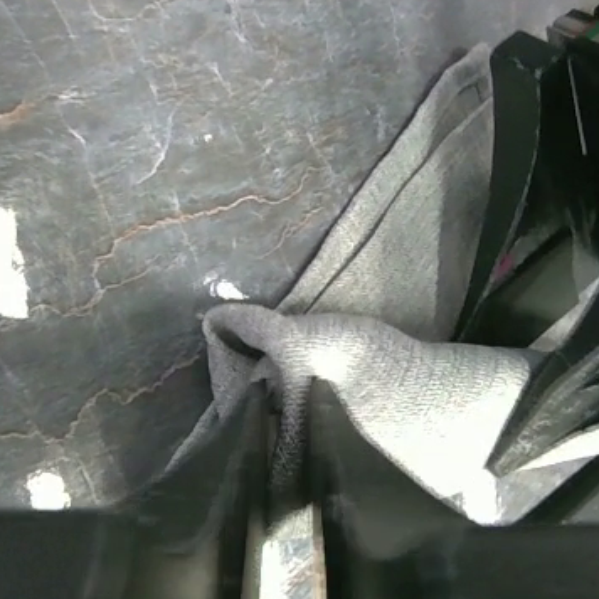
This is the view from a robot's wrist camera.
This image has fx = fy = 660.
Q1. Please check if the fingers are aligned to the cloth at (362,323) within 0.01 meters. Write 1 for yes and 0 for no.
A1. 0

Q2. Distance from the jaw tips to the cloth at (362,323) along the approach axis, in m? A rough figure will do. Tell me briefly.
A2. Along the tool axis, the cloth at (362,323) sits beyond the tool tip by 0.03 meters.

